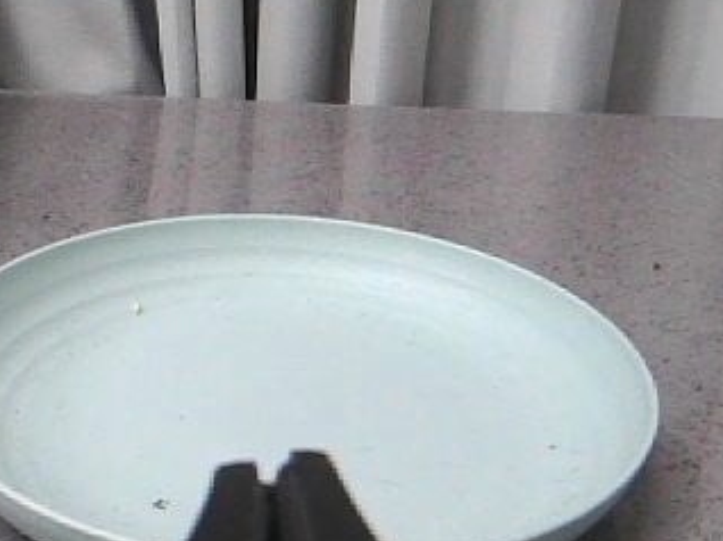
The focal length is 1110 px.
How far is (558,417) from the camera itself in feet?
1.086

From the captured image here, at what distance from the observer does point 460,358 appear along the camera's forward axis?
1.191ft

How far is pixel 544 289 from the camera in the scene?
0.367m

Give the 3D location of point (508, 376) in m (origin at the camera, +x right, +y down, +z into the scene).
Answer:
(0.045, 0.033, 0.352)

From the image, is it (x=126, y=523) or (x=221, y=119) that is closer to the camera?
(x=126, y=523)

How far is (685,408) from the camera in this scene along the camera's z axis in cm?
35.7

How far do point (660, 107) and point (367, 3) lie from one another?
0.670ft

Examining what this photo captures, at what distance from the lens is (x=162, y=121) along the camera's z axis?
1.983 feet

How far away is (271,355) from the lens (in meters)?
0.354

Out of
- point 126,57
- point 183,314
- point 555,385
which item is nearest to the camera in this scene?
point 555,385

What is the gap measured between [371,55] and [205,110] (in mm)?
112

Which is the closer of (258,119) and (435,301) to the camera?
(435,301)

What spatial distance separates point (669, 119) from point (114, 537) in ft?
1.767

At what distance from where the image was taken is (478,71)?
0.709 m

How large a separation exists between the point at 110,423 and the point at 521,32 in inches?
18.05

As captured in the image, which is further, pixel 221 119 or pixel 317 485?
pixel 221 119

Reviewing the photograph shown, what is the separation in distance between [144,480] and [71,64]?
447 mm

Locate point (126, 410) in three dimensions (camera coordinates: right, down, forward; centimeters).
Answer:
(-6.8, 4.0, 31.7)

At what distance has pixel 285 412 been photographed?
32.4 cm

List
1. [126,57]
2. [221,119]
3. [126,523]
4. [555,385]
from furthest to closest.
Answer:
[126,57], [221,119], [555,385], [126,523]

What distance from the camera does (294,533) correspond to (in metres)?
0.095

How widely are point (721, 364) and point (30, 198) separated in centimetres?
28.8

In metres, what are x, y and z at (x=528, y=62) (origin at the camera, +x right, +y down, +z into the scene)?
(0.103, -0.129, 0.696)
